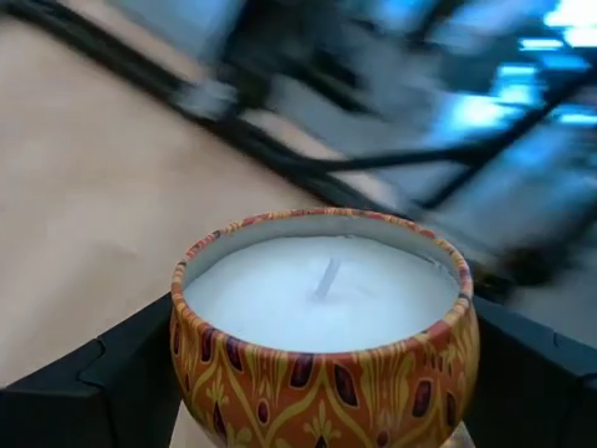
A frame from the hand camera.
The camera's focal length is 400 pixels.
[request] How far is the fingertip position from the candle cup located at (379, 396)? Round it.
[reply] About 2 inches.
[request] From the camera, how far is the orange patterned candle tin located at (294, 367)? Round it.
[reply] About 2 inches.
